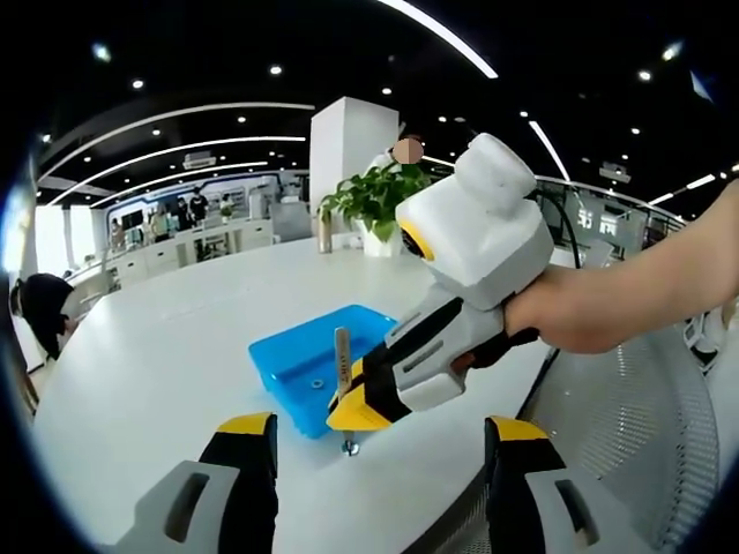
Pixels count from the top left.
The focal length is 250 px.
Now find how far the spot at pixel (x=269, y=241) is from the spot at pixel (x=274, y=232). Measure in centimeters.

14.1 centimeters

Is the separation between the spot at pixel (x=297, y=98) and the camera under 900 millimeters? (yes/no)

no

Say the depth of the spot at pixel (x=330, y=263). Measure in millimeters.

745 millimeters

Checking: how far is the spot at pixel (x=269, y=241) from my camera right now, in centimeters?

230.0 centimeters

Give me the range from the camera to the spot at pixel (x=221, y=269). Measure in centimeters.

72.5 centimeters

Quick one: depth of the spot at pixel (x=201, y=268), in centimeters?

75.1 centimeters

